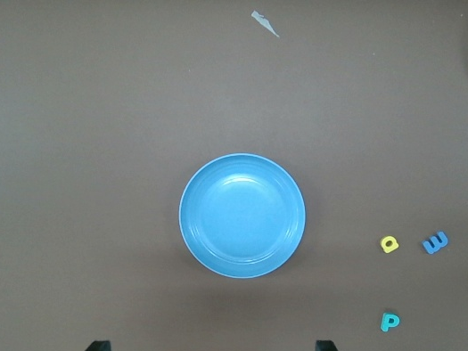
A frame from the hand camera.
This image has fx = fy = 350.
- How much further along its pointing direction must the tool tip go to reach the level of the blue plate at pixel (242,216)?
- approx. 40.1 centimeters
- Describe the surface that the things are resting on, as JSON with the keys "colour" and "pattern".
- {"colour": "grey-brown", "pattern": "plain"}
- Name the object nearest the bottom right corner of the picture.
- It is a small teal letter P.
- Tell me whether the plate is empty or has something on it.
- The plate is empty.
